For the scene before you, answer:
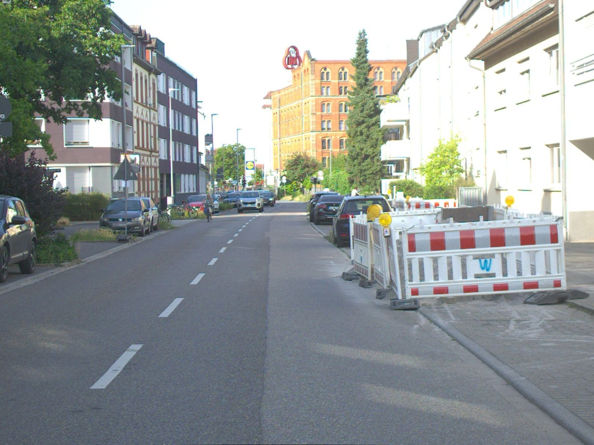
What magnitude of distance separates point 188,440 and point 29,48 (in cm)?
5418

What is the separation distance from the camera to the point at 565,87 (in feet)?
119

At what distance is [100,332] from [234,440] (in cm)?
678

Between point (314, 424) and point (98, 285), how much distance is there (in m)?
13.6

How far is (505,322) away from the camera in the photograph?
14903mm

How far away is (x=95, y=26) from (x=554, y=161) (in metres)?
30.2

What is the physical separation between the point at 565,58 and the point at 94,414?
1179 inches

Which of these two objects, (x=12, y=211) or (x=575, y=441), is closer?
(x=575, y=441)

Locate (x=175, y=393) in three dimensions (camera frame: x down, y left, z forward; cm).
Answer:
(132, 95, 990)

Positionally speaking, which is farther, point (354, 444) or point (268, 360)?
point (268, 360)

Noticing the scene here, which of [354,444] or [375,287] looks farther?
[375,287]

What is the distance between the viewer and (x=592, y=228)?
1305 inches

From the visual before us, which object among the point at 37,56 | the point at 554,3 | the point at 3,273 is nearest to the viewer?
the point at 3,273

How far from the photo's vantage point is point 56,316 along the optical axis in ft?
54.4

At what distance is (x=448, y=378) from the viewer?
1080 centimetres

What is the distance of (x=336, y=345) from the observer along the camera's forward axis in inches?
513

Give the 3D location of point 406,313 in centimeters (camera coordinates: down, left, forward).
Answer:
(118, -143, 1672)

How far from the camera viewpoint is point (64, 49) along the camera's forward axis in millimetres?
61645

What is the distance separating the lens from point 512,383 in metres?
10.5

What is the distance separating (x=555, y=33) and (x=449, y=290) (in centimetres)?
2117

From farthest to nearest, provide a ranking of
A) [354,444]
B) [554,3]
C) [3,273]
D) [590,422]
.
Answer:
[554,3] → [3,273] → [590,422] → [354,444]

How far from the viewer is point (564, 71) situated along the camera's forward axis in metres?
36.7

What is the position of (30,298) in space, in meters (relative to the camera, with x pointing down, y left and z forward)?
(1.16, 4.07, 19.32)
